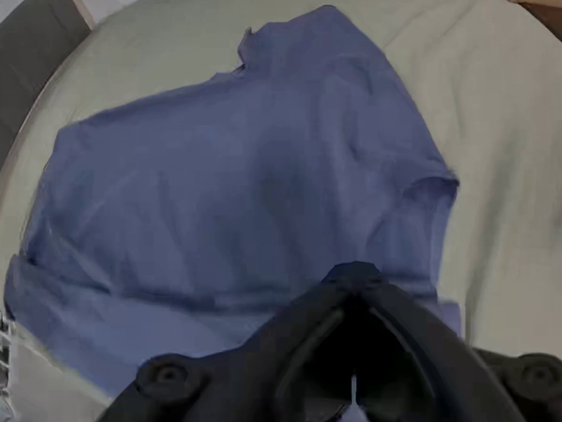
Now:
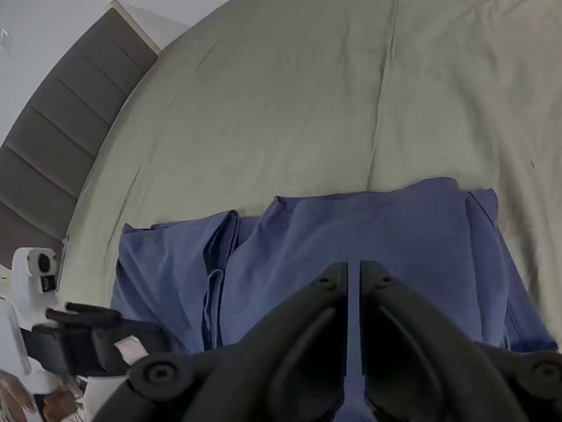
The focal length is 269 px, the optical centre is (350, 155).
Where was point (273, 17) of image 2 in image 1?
[193, 17]
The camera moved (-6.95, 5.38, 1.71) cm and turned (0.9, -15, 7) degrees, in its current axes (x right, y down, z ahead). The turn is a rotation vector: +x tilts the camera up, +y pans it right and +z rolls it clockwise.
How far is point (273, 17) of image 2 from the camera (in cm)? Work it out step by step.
Same point in image 1: (193, 17)
Lens distortion: too large to triangulate
Depth ≈ 53.9 cm
